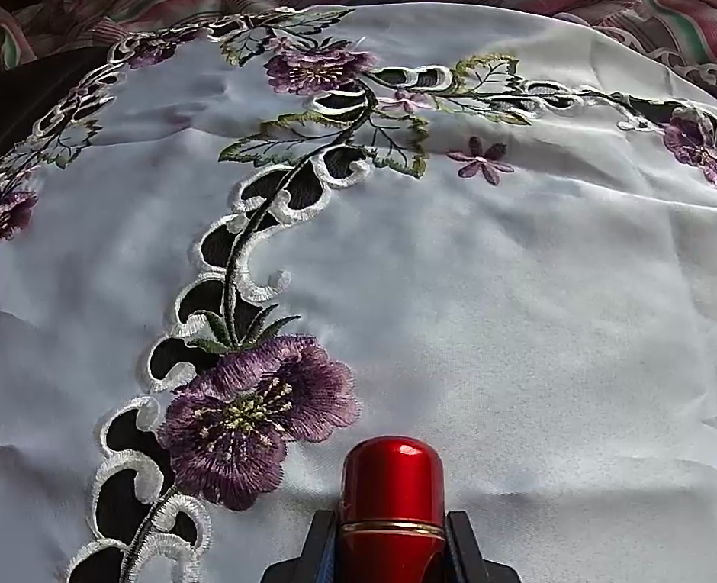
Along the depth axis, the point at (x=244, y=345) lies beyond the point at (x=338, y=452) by 2.2 centimetres.
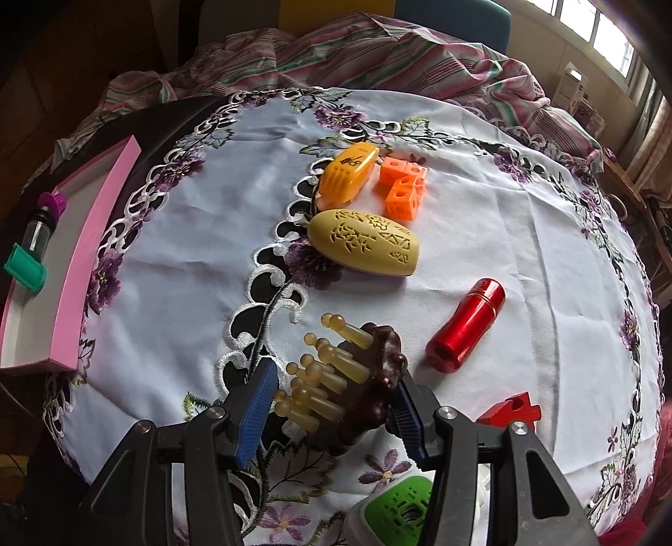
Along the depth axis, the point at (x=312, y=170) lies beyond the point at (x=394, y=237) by 6.2 centimetres.
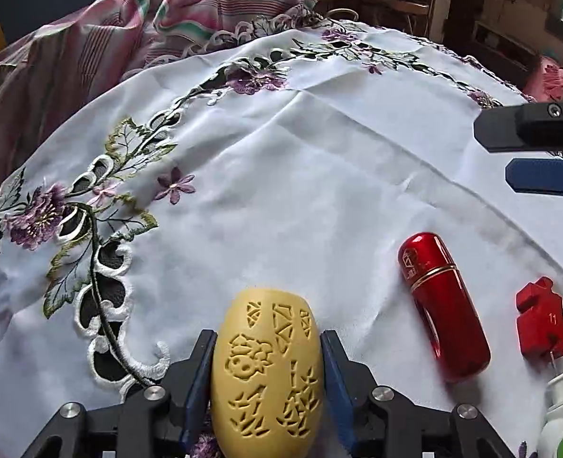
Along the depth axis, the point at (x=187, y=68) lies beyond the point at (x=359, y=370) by 20.6 centimetres.
